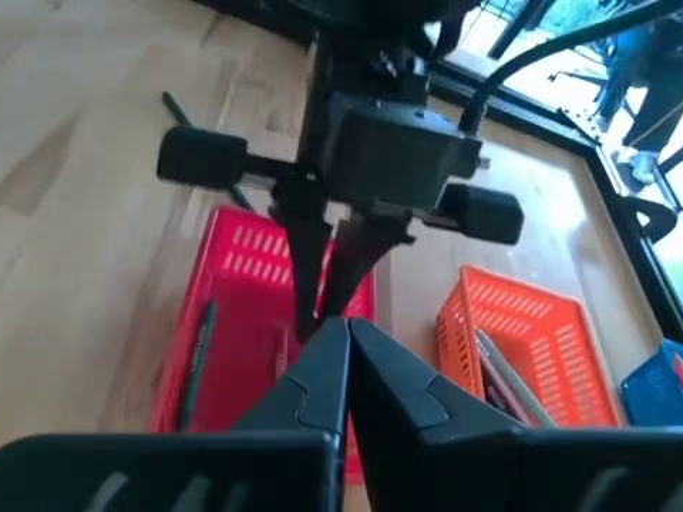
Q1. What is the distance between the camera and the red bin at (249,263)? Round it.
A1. Approximately 32 centimetres.

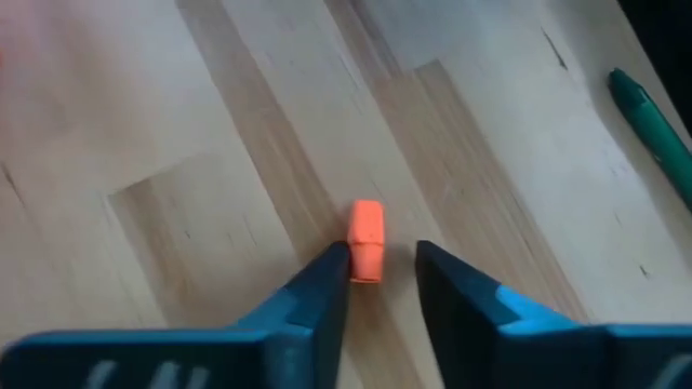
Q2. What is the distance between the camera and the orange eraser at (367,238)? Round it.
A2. Approximately 10 centimetres.

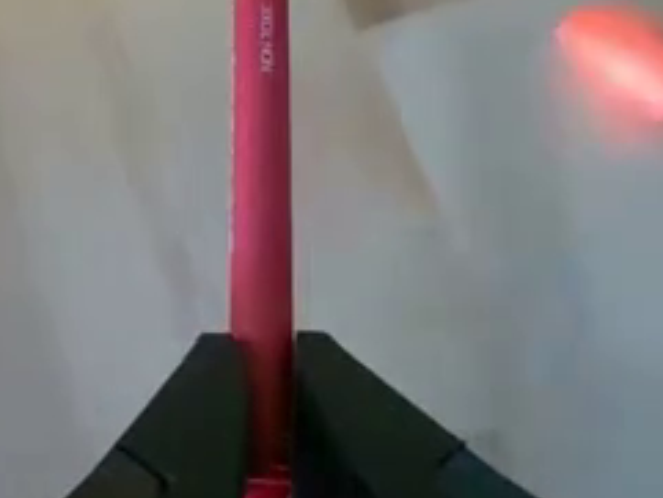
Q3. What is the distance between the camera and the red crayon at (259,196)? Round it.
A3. Approximately 10 centimetres.

